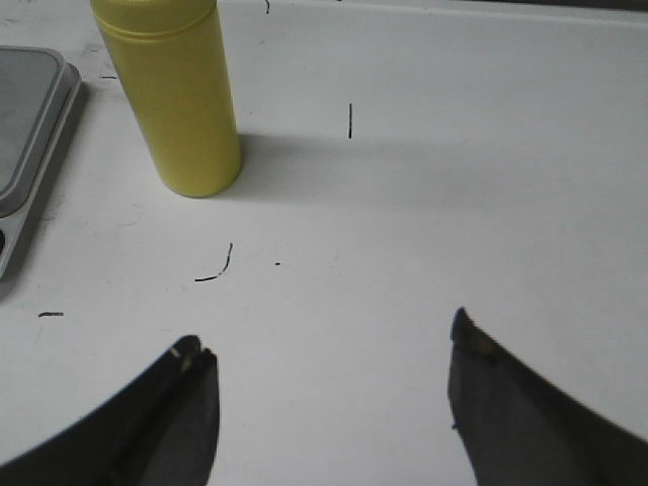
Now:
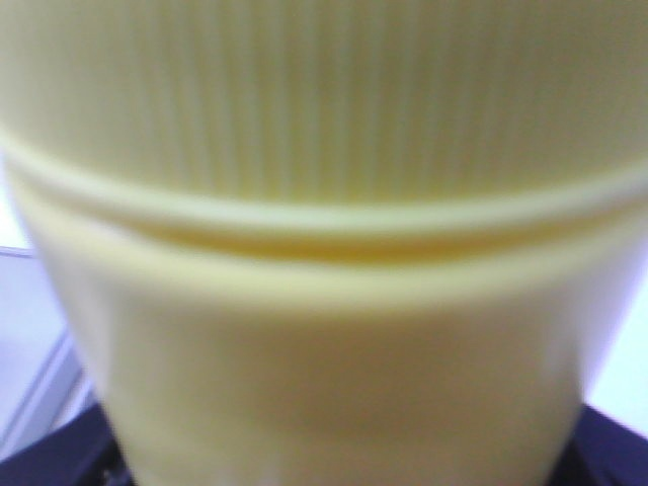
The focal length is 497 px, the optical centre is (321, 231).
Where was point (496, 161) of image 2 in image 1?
out of view
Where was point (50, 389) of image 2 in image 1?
[54, 107]
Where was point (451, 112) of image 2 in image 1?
out of view
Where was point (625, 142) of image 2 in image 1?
out of view
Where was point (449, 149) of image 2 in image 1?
out of view
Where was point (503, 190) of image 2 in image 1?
out of view
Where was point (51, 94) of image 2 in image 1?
out of view
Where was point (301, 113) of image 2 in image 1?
out of view
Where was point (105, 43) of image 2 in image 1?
out of view
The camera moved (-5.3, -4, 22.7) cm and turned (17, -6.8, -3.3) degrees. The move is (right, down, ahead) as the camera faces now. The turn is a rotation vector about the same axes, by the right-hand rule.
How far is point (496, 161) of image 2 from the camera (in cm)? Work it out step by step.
Match in image 1: out of view, so can't triangulate
Depth by eye ≈ 7.2 cm
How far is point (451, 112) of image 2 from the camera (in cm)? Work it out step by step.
Match in image 1: out of view, so can't triangulate
Depth by eye ≈ 6.3 cm
